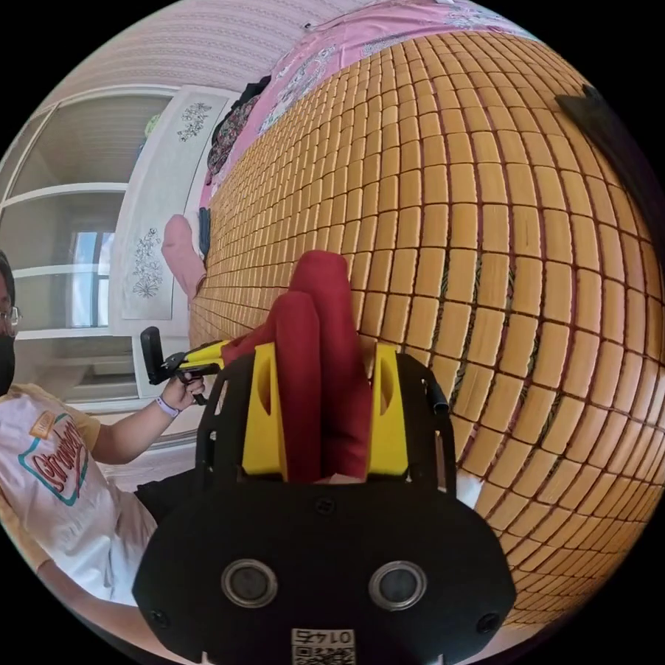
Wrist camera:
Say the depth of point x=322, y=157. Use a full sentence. Measured from the camera, point x=322, y=157 is 23.6 centimeters away.
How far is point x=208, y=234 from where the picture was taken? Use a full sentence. The estimated depth of point x=208, y=234 from the camera is 70.7 centimeters.
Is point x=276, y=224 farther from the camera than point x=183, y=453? Nope
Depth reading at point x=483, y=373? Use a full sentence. From where the picture was taken, point x=483, y=373 is about 11.7 centimeters away.
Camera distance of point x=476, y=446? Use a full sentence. The depth of point x=476, y=446 is 11.4 centimeters.
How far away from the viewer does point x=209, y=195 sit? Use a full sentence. Relative to the camera, point x=209, y=195 sits at a depth of 87.1 centimeters.
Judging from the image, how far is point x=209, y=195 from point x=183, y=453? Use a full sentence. Taking depth into account, point x=209, y=195 and point x=183, y=453 are 195.5 centimeters apart.
